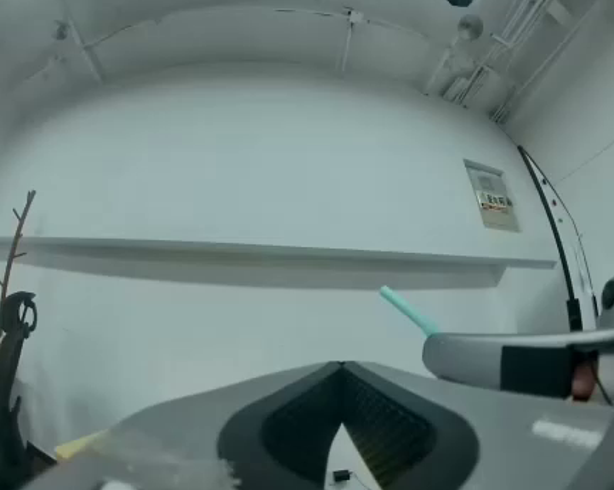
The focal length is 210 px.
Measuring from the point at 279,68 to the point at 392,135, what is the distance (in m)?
1.04

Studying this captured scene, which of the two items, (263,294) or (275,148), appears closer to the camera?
(263,294)

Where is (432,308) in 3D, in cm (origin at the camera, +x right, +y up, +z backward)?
(65.0, -33.7, -97.7)

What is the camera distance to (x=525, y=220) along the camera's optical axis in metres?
1.06

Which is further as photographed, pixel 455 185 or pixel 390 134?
pixel 390 134

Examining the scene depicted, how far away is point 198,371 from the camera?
83.0 cm

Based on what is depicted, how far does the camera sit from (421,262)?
1.07m

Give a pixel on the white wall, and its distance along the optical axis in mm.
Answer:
[232, 168], 1027 mm

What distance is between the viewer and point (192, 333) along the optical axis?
888 mm

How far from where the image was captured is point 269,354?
0.88m

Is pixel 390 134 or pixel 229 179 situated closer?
pixel 229 179

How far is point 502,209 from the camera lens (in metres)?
1.09

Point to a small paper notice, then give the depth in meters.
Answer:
[491, 193], 1.131 meters

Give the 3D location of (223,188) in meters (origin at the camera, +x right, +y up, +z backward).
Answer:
(-0.397, 0.269, -0.984)

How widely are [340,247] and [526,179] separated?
1784 mm

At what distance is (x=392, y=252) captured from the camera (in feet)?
3.01

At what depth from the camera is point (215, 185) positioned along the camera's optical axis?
3.239 ft

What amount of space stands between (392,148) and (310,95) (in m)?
0.66

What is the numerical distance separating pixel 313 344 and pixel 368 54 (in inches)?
79.90
